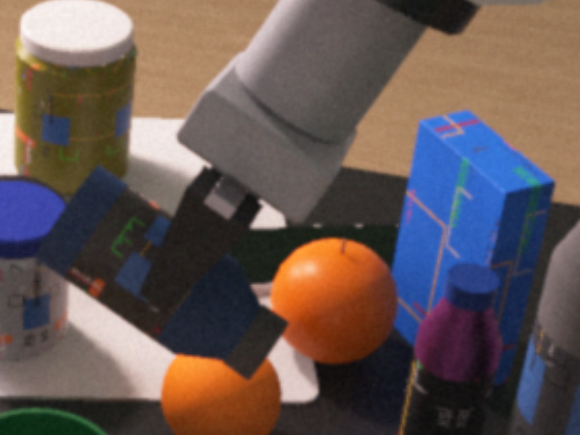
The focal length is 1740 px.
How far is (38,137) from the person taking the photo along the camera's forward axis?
1269 mm

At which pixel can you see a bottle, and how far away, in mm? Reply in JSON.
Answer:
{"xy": [120, 260], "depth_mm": 699}

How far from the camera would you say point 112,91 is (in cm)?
125.5

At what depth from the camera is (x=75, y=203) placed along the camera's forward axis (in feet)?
2.29

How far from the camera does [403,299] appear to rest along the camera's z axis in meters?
1.19

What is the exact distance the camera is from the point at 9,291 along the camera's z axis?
1.09 m
